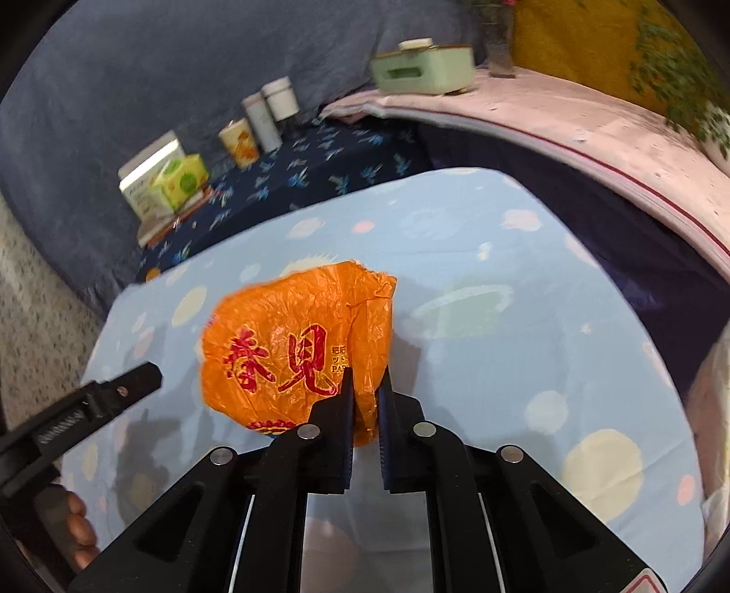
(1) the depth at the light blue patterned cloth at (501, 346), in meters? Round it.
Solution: 0.15 m
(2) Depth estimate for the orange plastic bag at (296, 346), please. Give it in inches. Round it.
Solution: 5 in
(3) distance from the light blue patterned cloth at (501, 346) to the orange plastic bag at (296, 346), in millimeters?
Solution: 110 mm
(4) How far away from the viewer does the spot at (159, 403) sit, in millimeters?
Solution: 185 mm
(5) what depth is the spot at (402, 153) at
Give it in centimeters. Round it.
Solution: 57 cm
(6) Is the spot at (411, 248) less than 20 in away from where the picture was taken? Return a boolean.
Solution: True
